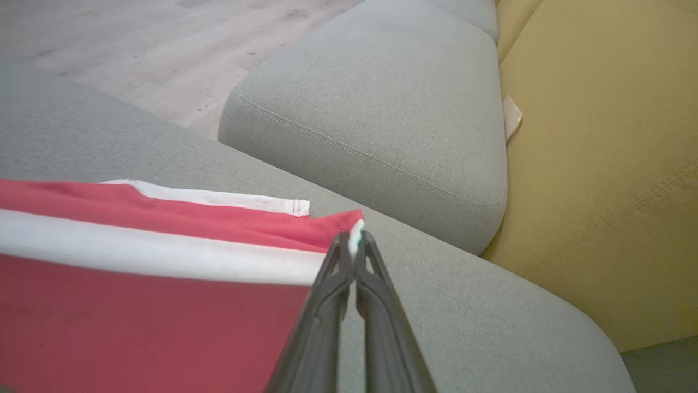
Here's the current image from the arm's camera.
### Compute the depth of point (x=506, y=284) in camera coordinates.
0.320m

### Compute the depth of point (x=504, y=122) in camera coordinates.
0.691m

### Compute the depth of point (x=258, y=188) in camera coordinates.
0.298m

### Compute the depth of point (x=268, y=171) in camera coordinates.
0.326m

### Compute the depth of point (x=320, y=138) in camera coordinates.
0.450m

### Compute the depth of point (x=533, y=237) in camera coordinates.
0.432m

